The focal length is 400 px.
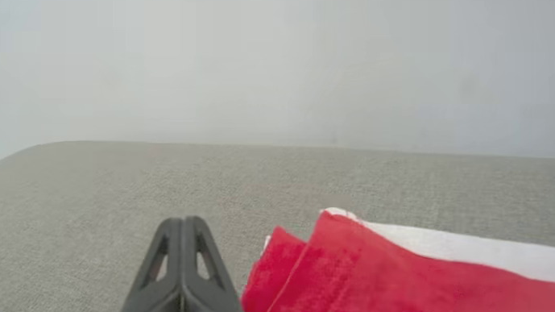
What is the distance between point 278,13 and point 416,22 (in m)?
0.150

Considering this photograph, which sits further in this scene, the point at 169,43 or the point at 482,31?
the point at 169,43

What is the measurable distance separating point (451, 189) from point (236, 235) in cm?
14.0

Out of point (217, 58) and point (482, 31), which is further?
point (217, 58)

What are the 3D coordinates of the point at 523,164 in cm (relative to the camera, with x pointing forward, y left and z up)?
(29.6, -16.0, -0.8)

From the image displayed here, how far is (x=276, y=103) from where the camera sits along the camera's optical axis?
21.87 inches

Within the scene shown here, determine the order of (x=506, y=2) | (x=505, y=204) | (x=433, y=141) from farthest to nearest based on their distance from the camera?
(x=433, y=141) → (x=506, y=2) → (x=505, y=204)

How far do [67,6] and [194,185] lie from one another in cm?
45.5

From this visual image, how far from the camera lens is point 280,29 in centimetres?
51.3

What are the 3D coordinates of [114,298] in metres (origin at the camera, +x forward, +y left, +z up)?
(0.219, 0.098, -0.086)

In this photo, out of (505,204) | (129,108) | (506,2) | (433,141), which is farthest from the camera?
(129,108)

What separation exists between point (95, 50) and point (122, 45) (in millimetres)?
58

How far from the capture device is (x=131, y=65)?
0.612 m

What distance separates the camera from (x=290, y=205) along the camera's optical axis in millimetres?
285

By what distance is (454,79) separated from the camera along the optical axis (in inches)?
18.67

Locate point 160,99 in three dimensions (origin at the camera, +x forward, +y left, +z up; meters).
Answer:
(0.620, 0.183, 0.090)

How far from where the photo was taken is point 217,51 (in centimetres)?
55.2

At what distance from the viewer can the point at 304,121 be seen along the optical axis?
554 millimetres

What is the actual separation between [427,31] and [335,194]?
25.4cm

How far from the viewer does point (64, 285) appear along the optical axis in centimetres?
23.8

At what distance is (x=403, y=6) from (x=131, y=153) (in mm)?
324

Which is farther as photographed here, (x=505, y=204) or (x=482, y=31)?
(x=482, y=31)

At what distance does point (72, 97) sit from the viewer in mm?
688
